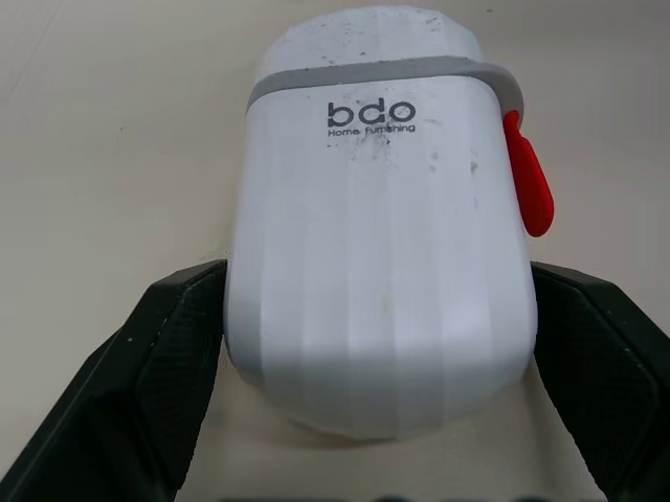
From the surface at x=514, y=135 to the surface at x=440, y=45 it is 1.1 inches.
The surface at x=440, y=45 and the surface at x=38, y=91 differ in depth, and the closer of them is the surface at x=440, y=45.
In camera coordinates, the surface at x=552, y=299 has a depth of 3.1 inches.
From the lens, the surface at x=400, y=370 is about 2.5 inches away.
